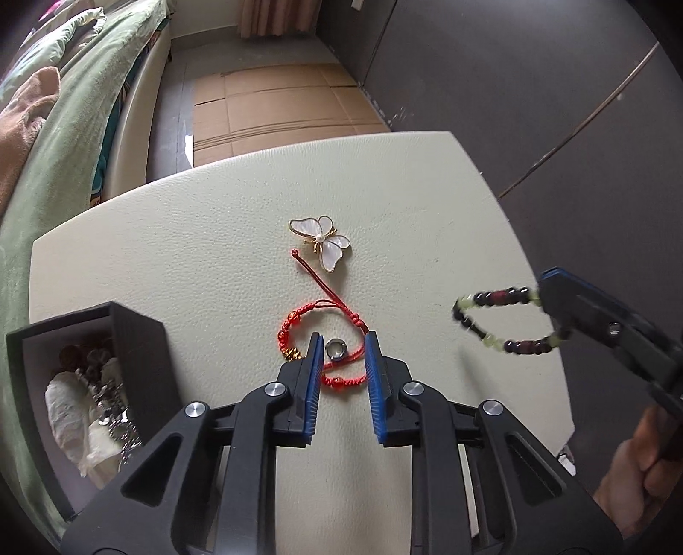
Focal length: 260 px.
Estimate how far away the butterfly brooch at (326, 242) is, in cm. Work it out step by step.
Actual size ≈ 3.5 cm
Edges: (306, 218), (340, 259)
Size in pixels = sqrt((340 - 306)^2 + (259 - 218)^2) = 53 px
Depth = focal length * actual size / size in pixels = 260 * 3.5 / 53 = 17.2 cm
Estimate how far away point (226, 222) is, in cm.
15.8
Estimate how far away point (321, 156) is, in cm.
19.1
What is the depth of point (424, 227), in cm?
19.1
